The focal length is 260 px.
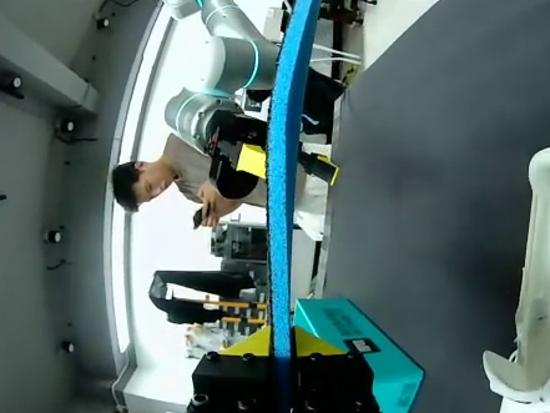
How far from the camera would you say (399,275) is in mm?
438

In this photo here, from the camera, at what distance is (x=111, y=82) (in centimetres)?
256.0

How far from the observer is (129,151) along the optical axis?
8.957 ft

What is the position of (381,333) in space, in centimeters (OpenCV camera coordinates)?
(20.8, 24.7, 44.4)

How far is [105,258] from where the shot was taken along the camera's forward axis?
2.529 m

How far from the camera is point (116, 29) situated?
2513 mm

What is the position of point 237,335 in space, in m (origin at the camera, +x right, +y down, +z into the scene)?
(-0.461, 1.532, 2.875)

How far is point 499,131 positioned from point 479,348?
0.275 m

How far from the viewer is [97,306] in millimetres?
2517

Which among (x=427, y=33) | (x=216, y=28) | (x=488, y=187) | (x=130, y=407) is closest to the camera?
(x=488, y=187)

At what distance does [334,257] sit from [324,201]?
1.222 ft

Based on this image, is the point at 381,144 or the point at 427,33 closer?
the point at 427,33

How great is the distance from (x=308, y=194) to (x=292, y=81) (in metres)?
1.073

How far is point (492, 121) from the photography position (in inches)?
9.63

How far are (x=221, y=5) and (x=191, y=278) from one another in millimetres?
2110

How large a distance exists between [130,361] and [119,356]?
0.350 m

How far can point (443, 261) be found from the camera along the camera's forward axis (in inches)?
12.90

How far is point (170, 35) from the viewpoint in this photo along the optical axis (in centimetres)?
299.7

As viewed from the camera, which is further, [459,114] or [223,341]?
[223,341]

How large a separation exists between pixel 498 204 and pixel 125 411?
4.055 m

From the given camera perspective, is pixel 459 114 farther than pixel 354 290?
No

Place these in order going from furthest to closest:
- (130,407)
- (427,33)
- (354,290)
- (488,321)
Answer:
(130,407) > (354,290) > (427,33) > (488,321)

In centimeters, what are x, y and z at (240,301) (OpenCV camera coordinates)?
(-34.3, 91.0, 241.4)
